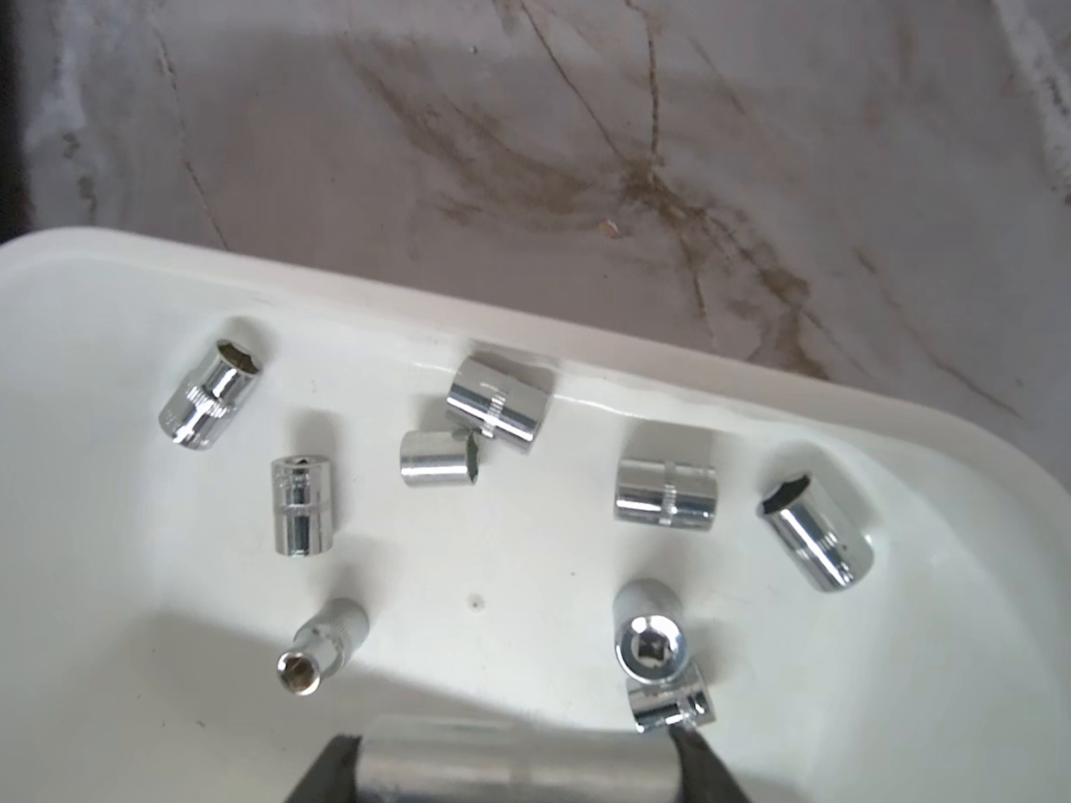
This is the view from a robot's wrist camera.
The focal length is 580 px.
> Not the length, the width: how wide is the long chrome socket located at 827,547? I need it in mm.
16 mm.
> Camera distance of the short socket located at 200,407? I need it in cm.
16.8 cm.
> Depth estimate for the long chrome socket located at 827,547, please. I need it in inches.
5.7 in.
